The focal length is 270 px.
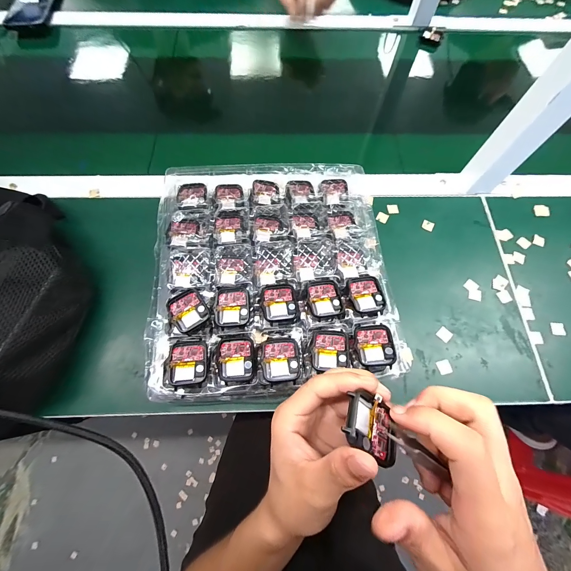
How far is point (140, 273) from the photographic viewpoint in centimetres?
40.7

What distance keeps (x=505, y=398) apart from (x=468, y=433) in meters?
0.24

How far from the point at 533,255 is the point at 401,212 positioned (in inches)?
7.62

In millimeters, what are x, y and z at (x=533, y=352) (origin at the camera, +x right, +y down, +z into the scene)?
(311, 84, 343)

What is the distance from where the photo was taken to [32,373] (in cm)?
28.0

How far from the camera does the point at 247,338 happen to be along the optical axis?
0.29m

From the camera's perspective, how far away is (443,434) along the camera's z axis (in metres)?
0.15

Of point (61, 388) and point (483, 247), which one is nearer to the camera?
point (61, 388)

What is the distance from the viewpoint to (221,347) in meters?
0.28

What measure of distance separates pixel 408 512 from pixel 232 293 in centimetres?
23.2

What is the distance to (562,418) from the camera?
1.810 feet

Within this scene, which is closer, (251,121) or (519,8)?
(519,8)

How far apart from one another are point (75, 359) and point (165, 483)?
0.78 metres

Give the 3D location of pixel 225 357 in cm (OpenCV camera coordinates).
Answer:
(-6.2, 7.4, 28.2)

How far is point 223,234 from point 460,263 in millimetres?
330

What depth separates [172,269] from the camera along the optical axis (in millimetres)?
321

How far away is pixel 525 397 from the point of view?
32.2 centimetres

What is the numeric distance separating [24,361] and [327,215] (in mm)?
365

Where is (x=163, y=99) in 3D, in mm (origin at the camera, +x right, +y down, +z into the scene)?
(-433, -663, 972)

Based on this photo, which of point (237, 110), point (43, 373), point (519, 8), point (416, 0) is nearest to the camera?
point (43, 373)

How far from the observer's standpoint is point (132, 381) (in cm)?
32.4

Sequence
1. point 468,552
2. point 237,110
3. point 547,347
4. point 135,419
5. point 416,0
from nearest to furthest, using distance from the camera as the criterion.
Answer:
point 468,552, point 547,347, point 416,0, point 135,419, point 237,110

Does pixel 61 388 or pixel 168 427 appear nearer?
pixel 61 388
